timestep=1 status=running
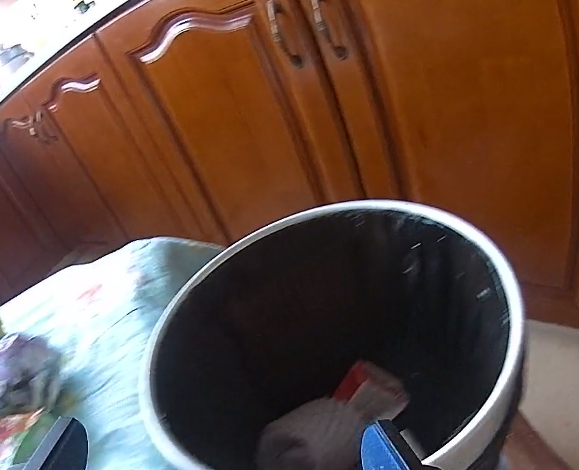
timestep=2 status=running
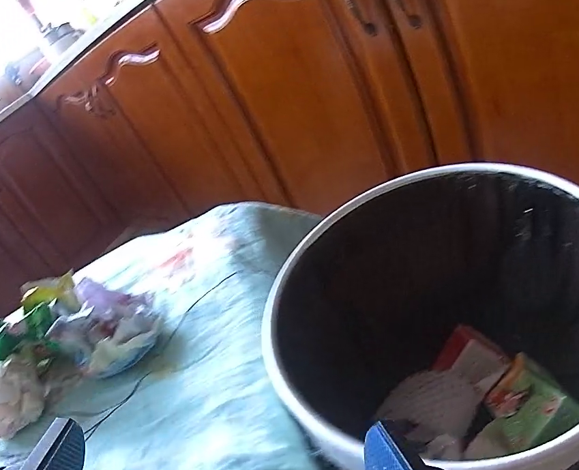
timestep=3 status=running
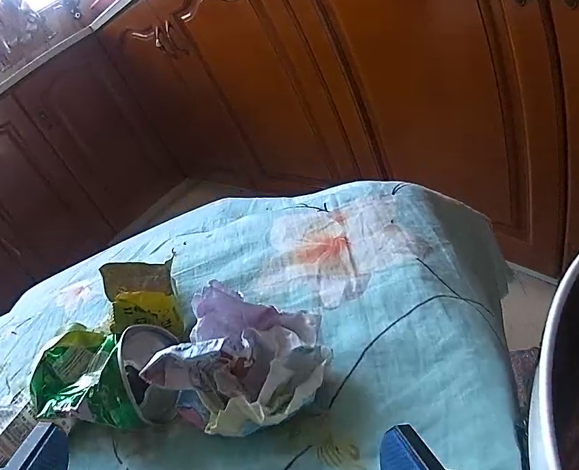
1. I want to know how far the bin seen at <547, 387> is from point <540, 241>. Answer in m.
0.637
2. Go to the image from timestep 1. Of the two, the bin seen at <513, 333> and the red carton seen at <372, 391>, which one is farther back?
red carton
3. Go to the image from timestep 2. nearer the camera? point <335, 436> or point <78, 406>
point <335, 436>
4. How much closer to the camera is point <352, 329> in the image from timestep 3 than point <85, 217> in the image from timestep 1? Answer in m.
1.099
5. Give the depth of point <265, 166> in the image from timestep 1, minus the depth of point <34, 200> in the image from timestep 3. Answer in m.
-0.465
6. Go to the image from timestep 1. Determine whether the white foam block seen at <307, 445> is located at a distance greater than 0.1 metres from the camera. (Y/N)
Y.
